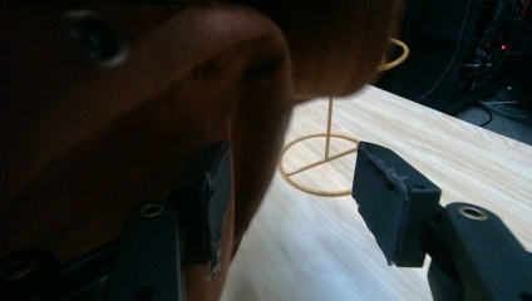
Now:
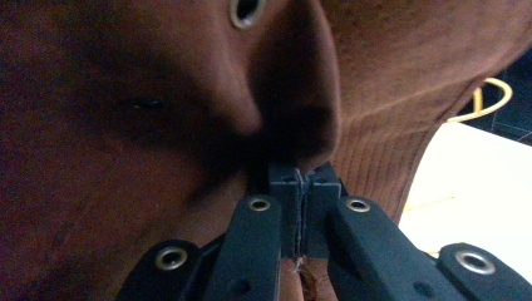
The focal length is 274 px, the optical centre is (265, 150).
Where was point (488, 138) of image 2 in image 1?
[394, 98]
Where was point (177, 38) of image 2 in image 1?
moved
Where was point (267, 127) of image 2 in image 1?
moved
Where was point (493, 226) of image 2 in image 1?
hidden
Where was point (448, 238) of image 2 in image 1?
hidden
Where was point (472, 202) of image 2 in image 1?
hidden
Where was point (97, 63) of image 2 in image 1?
moved
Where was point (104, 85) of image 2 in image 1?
moved
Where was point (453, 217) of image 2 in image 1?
hidden
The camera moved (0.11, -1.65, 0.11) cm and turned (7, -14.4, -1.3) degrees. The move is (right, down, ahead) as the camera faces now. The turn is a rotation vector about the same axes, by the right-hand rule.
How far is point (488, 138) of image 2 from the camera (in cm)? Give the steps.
In image 1: (394, 98)
Lens distortion: small
Corrected for the turn = (394, 98) rotated by (-7, 14.4, 1.3) degrees = (490, 131)
Disparity in y = 131 - 138 = -7 px, too small to triangulate
Depth by eye ≈ 52.8 cm
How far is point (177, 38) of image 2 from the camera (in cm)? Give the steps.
In image 1: it moved, so can't triangulate
Depth by eye ≈ 8.3 cm
